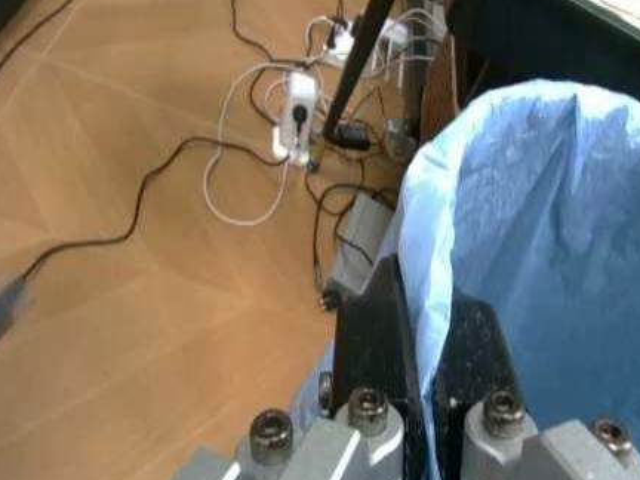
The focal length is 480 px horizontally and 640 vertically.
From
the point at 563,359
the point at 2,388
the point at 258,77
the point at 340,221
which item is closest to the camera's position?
the point at 563,359

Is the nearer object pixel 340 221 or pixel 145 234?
pixel 145 234

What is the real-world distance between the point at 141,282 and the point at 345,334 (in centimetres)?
94.1

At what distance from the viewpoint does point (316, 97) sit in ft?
3.962

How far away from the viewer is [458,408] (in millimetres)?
87

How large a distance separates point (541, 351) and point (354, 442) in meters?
0.183

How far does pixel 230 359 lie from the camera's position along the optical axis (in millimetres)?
941

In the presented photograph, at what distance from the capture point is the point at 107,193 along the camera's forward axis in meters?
1.070

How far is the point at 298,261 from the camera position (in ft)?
3.662

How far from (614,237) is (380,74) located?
1.471m

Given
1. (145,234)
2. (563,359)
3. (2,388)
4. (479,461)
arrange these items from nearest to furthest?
(479,461) < (563,359) < (2,388) < (145,234)

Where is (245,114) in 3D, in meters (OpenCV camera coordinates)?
(-0.195, -0.251, 1.332)

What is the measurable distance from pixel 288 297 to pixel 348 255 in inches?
6.29

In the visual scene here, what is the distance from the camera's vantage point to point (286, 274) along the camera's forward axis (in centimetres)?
108.9

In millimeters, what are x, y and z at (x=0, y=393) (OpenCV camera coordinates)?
(-508, 186, 804)

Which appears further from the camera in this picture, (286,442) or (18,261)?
(18,261)

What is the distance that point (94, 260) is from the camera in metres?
0.976

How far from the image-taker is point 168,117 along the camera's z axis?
1.241m

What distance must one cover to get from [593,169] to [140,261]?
3.099 feet

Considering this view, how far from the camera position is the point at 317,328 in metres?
1.035

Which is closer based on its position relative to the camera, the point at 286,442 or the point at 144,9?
the point at 286,442

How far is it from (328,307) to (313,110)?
0.385 metres

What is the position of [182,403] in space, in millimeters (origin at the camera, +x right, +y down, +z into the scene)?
(-243, 221, 873)
